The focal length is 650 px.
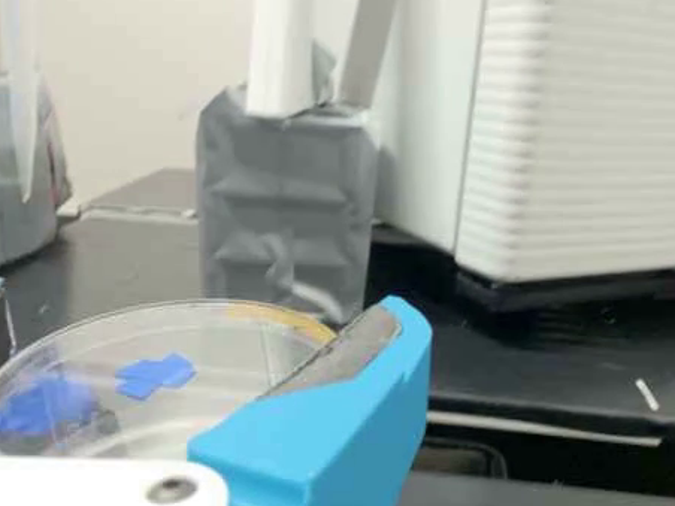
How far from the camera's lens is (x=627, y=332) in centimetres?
35.8

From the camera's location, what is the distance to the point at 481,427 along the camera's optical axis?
285 mm

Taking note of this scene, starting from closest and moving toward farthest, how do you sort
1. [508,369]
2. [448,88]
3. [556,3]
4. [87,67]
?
[556,3], [508,369], [448,88], [87,67]

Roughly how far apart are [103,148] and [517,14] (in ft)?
4.059

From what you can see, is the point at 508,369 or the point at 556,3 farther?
the point at 508,369

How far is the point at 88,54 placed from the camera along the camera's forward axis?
52.89 inches

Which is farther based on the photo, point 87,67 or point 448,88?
point 87,67

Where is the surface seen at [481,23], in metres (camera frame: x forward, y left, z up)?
(0.316, -0.071, 0.113)

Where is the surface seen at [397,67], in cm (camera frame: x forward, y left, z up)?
(38.8, -3.6, 11.1)

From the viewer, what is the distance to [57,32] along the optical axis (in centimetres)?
134.5

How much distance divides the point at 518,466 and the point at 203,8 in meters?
1.180

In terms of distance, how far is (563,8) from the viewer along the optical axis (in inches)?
11.21

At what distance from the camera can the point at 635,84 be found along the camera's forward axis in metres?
0.308

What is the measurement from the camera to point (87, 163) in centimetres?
140.5

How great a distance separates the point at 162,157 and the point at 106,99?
0.507ft

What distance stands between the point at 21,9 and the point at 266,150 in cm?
14.0

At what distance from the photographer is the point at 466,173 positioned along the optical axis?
1.091 ft

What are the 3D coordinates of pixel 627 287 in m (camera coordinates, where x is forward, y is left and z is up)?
(0.356, -0.163, -0.019)

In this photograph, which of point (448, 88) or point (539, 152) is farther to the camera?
point (448, 88)

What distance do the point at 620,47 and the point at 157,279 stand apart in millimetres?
310

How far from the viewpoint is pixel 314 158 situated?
0.336 meters

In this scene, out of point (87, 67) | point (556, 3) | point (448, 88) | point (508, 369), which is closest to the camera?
point (556, 3)

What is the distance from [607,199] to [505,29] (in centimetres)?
10.0
